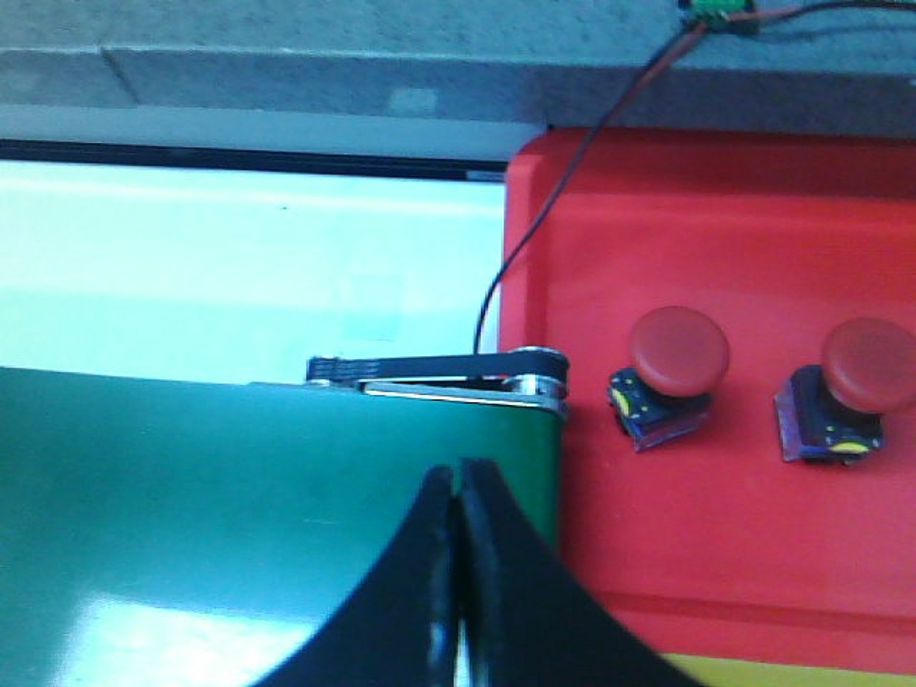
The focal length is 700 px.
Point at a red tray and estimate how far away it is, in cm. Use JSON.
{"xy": [730, 551], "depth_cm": 30.2}
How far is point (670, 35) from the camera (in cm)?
32.4
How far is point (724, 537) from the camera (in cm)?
30.5
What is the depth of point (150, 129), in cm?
41.6
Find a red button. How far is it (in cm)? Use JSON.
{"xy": [679, 349], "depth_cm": 26.8}
